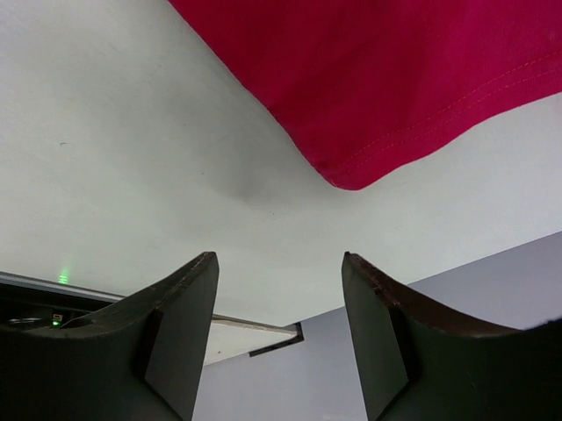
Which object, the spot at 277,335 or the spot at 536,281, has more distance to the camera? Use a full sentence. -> Looking at the spot at 277,335 and the spot at 536,281, the one further back is the spot at 277,335.
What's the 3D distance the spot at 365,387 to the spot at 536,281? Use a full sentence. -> The 3D distance between the spot at 365,387 and the spot at 536,281 comes to 12.8 inches.
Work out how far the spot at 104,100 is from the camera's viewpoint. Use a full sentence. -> In this image, the depth of the spot at 104,100 is roughly 4.5 inches.
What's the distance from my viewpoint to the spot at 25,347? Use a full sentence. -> Relative to the camera, the spot at 25,347 sits at a depth of 1.7 inches.
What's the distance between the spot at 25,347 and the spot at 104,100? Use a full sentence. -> The actual distance between the spot at 25,347 and the spot at 104,100 is close to 3.6 inches.
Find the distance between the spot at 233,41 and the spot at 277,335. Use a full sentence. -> A straight line from the spot at 233,41 to the spot at 277,335 would be 15.2 inches long.
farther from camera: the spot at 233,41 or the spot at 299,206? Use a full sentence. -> Depth comparison of the spot at 233,41 and the spot at 299,206: the farther is the spot at 299,206.
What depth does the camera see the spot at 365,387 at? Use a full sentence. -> The camera is separated from the spot at 365,387 by 4.1 inches.
